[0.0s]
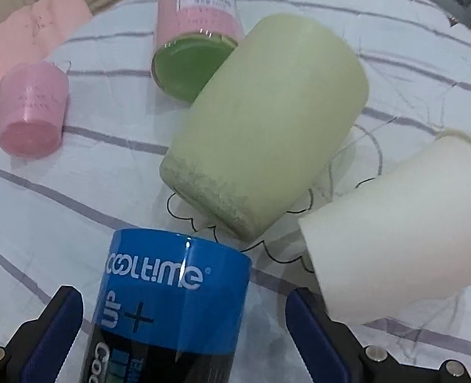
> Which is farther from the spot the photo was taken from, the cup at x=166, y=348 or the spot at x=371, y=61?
the spot at x=371, y=61
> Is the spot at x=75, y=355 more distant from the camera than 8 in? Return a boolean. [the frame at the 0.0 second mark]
false
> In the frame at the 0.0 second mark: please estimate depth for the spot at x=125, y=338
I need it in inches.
around 3.6 in
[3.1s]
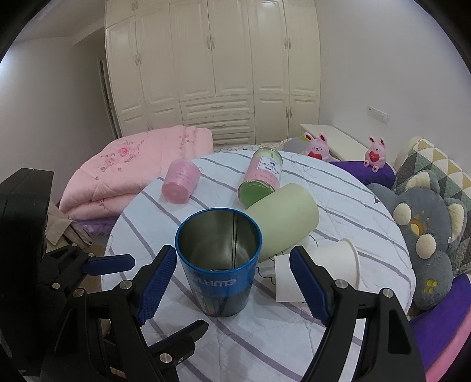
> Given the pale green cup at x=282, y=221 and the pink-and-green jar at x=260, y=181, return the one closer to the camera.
the pale green cup
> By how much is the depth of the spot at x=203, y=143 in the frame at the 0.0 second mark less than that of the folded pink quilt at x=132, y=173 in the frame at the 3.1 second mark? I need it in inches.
26.6 in
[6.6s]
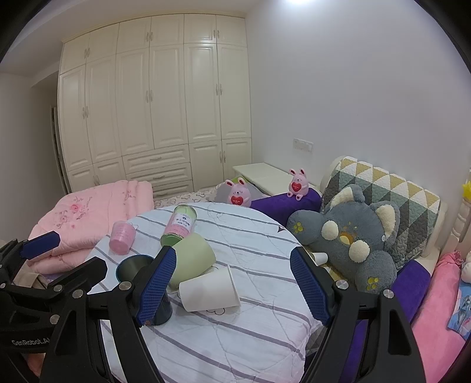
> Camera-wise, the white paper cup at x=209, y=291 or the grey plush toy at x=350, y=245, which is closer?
the white paper cup
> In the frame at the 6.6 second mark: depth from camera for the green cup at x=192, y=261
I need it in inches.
around 12.0 in
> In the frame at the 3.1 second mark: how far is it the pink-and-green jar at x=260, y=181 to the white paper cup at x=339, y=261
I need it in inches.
around 6.5 in
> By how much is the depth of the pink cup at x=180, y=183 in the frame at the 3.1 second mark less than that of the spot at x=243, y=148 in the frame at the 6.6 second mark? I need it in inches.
74.3 in
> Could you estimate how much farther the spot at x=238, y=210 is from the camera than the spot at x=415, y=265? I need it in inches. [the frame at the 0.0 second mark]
around 1.1 in
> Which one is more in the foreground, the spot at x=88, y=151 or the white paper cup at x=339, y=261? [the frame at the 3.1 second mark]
the white paper cup at x=339, y=261
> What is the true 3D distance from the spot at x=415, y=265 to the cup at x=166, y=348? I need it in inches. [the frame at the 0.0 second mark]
around 3.6 in
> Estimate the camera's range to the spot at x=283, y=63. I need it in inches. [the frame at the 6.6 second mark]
around 49.0 in
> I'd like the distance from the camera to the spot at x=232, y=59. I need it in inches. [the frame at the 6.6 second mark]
around 66.2 in
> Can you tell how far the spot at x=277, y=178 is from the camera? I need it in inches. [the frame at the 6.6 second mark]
around 59.7 in
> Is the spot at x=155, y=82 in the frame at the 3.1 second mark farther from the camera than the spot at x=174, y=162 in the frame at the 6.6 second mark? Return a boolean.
false
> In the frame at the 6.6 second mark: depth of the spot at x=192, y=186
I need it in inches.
around 84.7 in
